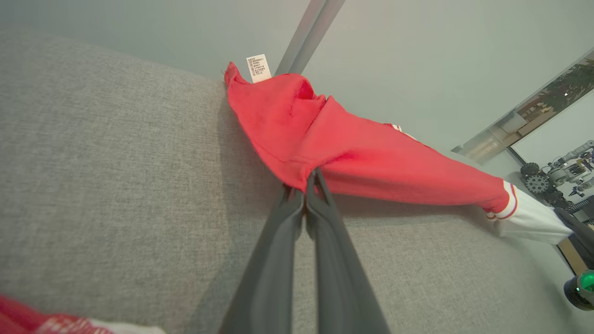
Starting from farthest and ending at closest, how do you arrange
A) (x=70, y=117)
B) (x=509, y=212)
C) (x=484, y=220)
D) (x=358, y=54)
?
(x=358, y=54) → (x=484, y=220) → (x=509, y=212) → (x=70, y=117)

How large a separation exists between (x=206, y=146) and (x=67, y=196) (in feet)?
0.266

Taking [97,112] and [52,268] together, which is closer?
[52,268]

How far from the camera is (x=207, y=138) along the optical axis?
17.2cm

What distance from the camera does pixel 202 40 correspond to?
0.461m

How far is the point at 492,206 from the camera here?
0.886 feet

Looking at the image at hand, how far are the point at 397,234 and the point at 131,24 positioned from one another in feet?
1.805

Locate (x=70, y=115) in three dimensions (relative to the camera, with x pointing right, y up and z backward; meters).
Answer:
(-0.141, 0.027, -0.134)

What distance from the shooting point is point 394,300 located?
15.6 centimetres

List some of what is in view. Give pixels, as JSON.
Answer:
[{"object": "red fabric", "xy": [353, 153]}]

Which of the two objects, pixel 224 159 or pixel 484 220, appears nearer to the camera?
pixel 224 159

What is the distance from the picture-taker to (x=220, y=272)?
11.7 cm

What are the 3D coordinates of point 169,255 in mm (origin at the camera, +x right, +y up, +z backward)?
(-64, -49, -111)

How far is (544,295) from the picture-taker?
0.274 metres

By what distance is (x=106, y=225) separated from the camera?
0.106 meters

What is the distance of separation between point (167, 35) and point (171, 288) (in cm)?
49.3

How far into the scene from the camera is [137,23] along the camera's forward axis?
407 millimetres

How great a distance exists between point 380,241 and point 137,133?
19.9 cm
